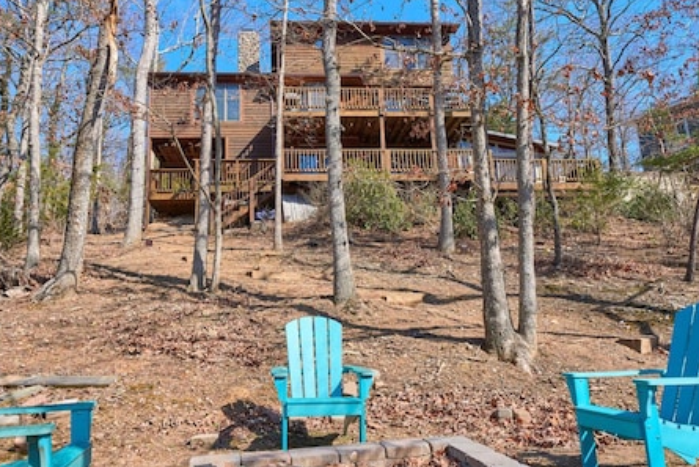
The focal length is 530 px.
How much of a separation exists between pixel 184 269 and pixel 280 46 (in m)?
6.10

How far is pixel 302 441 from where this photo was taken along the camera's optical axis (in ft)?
14.4

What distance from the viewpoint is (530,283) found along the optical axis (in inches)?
254

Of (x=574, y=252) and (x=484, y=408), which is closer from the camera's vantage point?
(x=484, y=408)

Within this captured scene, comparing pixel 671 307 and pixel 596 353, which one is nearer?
pixel 596 353

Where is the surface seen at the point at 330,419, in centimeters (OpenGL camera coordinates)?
(-18, -169, -489)

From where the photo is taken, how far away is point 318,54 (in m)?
20.9

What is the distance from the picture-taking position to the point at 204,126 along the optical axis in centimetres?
942

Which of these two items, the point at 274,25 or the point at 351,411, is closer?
the point at 351,411

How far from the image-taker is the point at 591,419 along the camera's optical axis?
3.23m

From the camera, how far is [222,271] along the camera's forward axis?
1052 cm

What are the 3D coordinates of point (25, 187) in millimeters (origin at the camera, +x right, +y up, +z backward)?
(-8172, 1149, -13164)

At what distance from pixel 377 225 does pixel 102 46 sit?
27.9 feet

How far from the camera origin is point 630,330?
7.86 m

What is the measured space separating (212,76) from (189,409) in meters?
6.30

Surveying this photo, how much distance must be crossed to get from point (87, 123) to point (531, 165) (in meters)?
6.55

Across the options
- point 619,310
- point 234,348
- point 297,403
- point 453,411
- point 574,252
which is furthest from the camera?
point 574,252

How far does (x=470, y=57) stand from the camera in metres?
6.80

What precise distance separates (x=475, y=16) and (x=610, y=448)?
5.22 metres

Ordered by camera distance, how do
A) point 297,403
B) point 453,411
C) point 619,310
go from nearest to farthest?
point 297,403, point 453,411, point 619,310

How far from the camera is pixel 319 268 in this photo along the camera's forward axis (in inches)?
430

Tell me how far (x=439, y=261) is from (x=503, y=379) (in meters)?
6.06

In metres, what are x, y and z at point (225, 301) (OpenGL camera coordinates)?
(-1.94, -1.05, -8.26)
